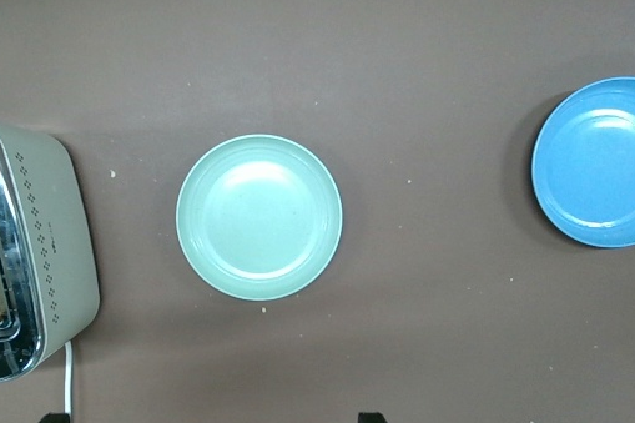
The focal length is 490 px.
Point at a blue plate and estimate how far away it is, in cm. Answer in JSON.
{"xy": [588, 150], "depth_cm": 57.4}
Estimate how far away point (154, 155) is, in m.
0.594
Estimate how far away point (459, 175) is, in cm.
58.8
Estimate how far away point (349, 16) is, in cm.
57.1
